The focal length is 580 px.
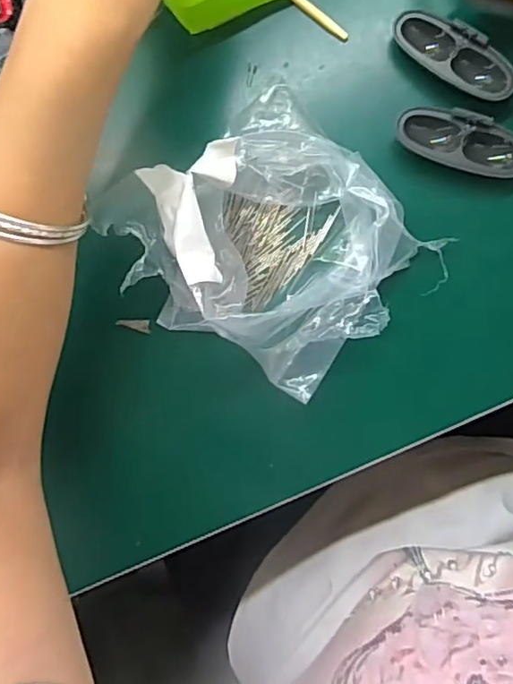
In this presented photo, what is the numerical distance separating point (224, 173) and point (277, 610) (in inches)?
12.47

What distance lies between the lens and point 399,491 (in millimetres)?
446

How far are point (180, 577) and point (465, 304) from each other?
2.829ft

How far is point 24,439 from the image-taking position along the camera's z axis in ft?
0.89

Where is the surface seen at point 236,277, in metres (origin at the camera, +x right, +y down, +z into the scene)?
(-0.009, -0.036, 0.283)

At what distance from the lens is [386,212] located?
0.901 ft

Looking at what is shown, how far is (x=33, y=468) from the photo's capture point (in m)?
0.28

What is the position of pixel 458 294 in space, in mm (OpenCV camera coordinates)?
(114, -31, 320)

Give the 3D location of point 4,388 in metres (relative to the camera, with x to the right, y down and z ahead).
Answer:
(-0.106, 0.015, 0.254)

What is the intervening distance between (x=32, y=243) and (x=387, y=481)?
31.6 centimetres

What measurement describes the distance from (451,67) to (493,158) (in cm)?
5.1

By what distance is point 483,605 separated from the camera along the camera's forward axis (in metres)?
0.31

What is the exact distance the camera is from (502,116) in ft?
0.93

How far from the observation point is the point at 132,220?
29.1cm

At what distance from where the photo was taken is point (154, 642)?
1.02 m

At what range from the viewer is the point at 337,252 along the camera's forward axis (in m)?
0.29

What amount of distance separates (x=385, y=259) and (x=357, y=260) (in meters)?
0.01

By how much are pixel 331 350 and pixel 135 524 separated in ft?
0.46
